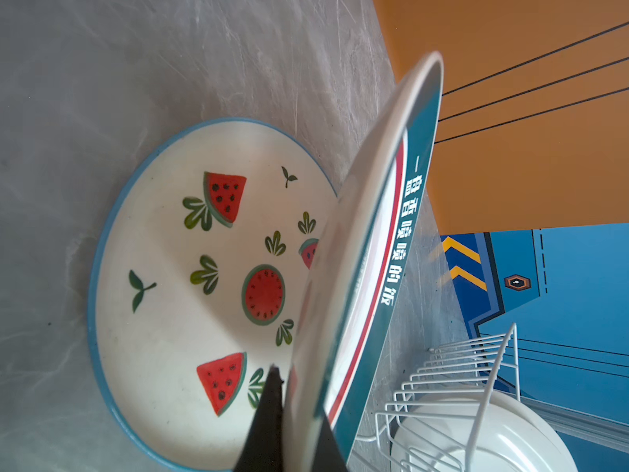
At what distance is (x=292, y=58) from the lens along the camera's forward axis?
0.242m

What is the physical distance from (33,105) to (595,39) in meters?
0.561

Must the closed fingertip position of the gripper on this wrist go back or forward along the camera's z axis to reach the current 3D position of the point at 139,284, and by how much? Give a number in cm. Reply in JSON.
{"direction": "forward", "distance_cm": 3.2}

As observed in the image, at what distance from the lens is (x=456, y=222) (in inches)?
23.39

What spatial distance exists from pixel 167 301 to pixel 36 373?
0.183 feet

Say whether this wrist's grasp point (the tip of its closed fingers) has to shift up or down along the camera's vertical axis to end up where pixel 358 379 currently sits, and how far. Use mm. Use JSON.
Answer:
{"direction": "down", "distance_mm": 42}

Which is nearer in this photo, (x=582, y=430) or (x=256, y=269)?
(x=256, y=269)

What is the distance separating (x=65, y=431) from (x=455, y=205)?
62.5 centimetres

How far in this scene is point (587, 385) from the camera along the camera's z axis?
0.705 meters

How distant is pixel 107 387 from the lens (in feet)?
0.373

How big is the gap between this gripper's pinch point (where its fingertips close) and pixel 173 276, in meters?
0.088

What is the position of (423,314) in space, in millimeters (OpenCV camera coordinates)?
(182, 125, 471)

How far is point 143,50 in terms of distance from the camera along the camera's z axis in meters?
0.140

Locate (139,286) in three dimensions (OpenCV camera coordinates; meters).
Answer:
(-0.089, 0.024, 0.126)

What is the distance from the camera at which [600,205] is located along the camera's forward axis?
0.466 metres

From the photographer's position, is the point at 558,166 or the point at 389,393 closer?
the point at 389,393

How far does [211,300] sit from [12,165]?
108 millimetres

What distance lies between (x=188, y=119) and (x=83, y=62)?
5.4cm

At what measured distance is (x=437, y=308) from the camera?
1.764 feet

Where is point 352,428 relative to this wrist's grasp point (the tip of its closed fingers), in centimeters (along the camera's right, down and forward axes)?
(3.3, 6.3, 7.6)

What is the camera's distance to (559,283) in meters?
0.577

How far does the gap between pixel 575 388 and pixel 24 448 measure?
102.0 cm

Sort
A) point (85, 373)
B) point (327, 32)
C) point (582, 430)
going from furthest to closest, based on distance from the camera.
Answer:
point (582, 430) → point (327, 32) → point (85, 373)

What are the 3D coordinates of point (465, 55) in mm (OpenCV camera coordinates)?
(224, -254, 417)

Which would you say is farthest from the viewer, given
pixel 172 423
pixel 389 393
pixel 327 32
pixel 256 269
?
pixel 389 393

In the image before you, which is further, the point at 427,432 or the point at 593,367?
the point at 593,367

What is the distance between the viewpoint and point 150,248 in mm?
131
